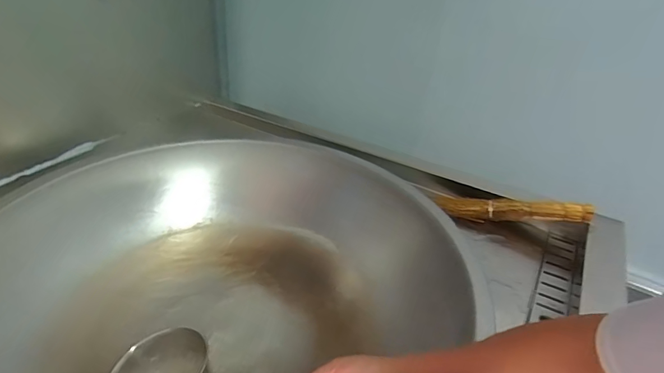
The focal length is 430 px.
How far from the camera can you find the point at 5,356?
0.74m

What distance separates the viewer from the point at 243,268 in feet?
3.44

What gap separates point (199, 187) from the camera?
42.85 inches

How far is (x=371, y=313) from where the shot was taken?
0.86m

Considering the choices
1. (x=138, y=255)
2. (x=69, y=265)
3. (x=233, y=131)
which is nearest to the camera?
(x=69, y=265)

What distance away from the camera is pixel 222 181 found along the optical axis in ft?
3.57

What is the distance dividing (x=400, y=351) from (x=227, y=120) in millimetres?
885

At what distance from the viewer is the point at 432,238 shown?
0.88 metres

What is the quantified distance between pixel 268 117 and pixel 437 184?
1.806 ft

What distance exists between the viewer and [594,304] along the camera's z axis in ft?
2.12

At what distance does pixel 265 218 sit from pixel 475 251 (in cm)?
51.7

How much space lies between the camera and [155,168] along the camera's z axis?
1.05 meters

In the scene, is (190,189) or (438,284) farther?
(190,189)

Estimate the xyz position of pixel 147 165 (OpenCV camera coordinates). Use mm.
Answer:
(-446, -51, 1044)

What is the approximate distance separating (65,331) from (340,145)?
744 mm

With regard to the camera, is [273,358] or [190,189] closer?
[273,358]

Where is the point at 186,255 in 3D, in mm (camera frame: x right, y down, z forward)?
(-353, 168, 1045)

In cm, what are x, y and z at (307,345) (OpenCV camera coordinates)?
(-5.4, 34.3, 92.7)

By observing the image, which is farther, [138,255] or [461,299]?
[138,255]

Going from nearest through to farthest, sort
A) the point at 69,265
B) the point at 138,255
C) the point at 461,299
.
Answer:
the point at 461,299 < the point at 69,265 < the point at 138,255

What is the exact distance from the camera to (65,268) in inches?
34.78

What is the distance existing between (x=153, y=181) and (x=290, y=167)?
33.4 cm

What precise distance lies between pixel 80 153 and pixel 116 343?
0.49 metres
